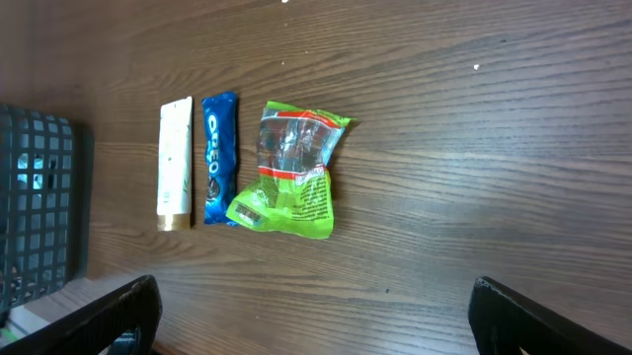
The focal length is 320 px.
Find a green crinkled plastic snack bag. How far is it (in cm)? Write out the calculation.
Location: (283, 202)
Edge pixels: (278, 229), (300, 108)
Size in pixels = √((300 - 278)² + (229 - 108)²) = 123 px
Real size ≈ 14.9 cm
Distance = focal length · real size / size in pixels = 320 · 14.9 / 123 = 38.8 cm
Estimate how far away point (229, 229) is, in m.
0.484
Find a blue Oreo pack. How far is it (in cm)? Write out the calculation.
Location: (218, 105)
Edge pixels: (219, 95), (219, 222)
Size in pixels = 222 - 95 = 127 px
Real size ≈ 18.5 cm
Distance = focal length · real size / size in pixels = 320 · 18.5 / 127 = 46.6 cm
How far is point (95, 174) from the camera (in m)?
0.658
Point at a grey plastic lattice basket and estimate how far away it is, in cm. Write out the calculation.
Location: (46, 144)
Edge pixels: (46, 114), (46, 293)
Size in pixels = 293 - 114 = 179 px
Real size ≈ 33.3 cm
Distance = focal length · real size / size in pixels = 320 · 33.3 / 179 = 59.5 cm
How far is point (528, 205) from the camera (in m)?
0.306
